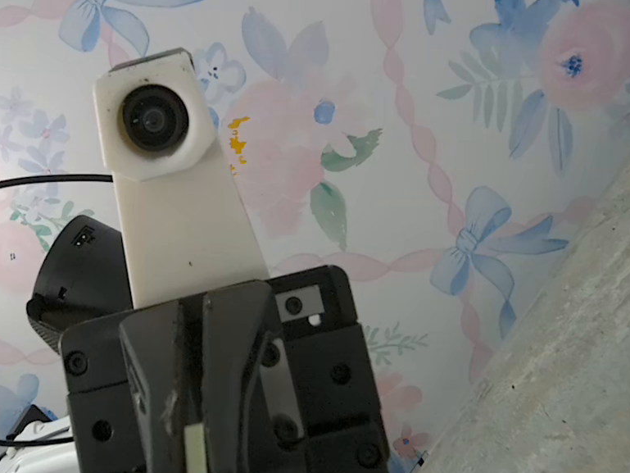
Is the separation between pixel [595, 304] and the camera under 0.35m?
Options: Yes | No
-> No
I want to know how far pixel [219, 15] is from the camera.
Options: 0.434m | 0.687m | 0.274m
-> 0.687m
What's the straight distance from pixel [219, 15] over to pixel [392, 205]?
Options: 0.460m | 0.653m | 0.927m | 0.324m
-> 0.324m
